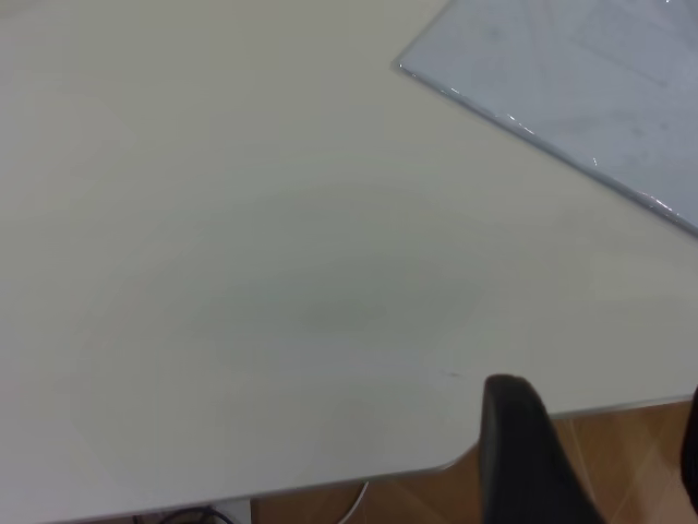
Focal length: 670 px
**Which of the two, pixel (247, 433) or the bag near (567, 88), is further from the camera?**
The bag near (567, 88).

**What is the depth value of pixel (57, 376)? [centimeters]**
47.9cm.

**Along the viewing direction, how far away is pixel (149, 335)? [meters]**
0.492m.

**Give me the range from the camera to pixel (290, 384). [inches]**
18.7in.

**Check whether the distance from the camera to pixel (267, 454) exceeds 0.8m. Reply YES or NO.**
NO.

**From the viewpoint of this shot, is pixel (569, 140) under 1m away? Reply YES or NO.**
YES.

